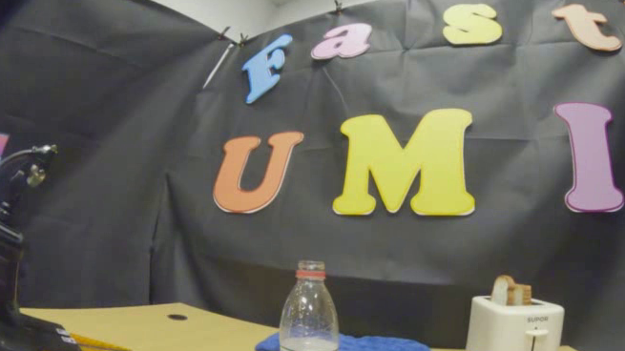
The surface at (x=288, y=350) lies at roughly 10.0 inches from the camera.
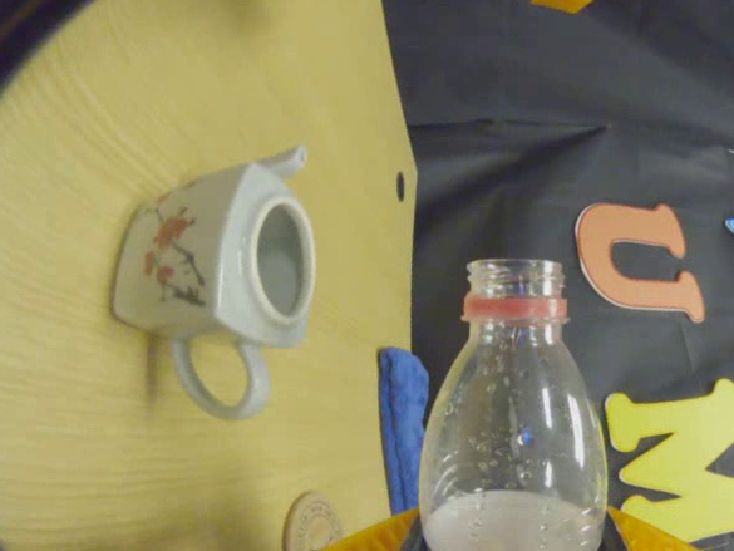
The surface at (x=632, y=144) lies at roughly 37.9 inches from the camera.
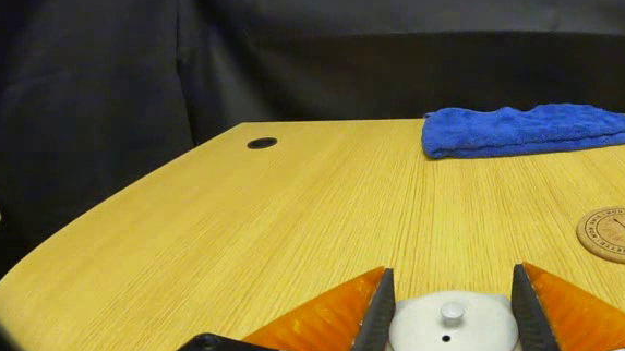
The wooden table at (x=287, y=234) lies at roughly 13.1 inches from the camera.
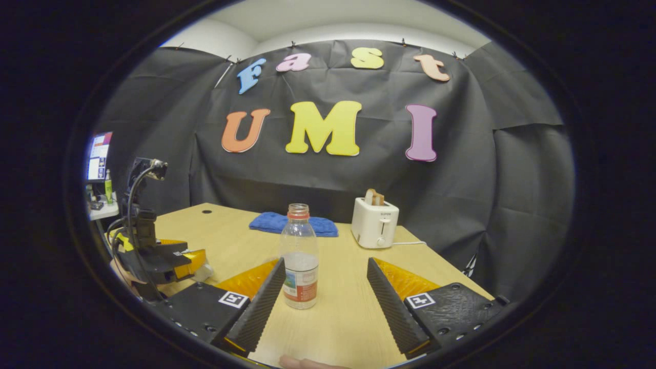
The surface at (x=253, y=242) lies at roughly 18.6 inches from the camera.
